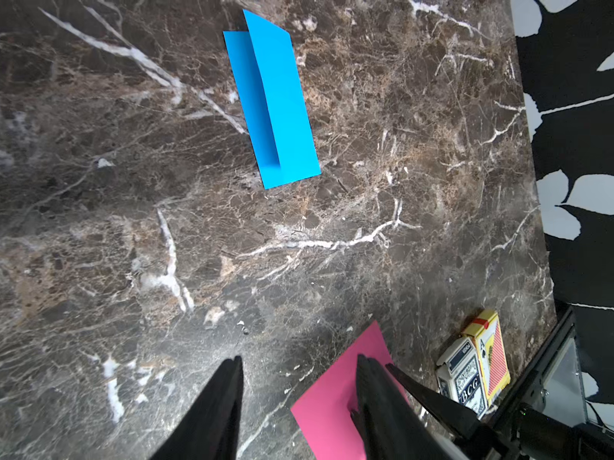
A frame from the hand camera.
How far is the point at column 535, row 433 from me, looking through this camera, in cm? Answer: 38.7 cm from the camera.
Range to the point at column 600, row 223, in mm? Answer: The point at column 600, row 223 sits about 513 mm away.
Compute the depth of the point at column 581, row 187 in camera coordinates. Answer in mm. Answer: Close to 516 mm.
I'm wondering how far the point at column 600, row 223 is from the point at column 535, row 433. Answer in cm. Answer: roughly 39.2 cm
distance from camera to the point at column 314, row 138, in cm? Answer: 23.9 cm.
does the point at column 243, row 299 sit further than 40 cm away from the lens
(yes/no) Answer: no
